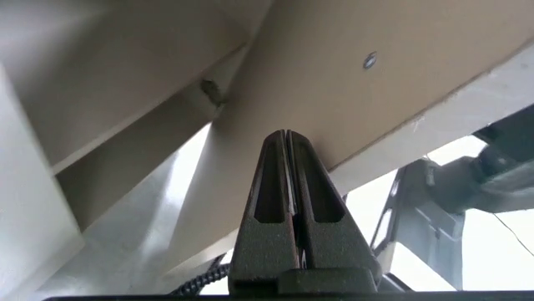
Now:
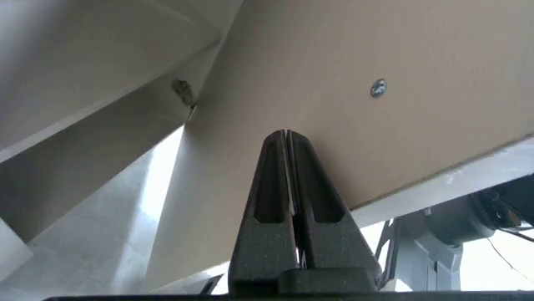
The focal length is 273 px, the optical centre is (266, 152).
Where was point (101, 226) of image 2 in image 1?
[138, 220]
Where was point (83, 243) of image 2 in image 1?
[122, 236]
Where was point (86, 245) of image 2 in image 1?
[125, 237]
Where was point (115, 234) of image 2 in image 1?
[151, 227]
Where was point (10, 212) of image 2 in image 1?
hidden
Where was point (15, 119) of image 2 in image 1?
[79, 126]
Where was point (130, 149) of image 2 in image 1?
[162, 147]
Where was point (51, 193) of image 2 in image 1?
[95, 190]
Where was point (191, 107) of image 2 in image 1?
[217, 105]
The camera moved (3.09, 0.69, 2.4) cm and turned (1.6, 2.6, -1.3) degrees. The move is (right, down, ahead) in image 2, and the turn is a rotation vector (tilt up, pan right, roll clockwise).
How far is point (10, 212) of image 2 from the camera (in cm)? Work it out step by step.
Same point in image 1: hidden, so can't triangulate
Estimated depth ≈ 45.3 cm
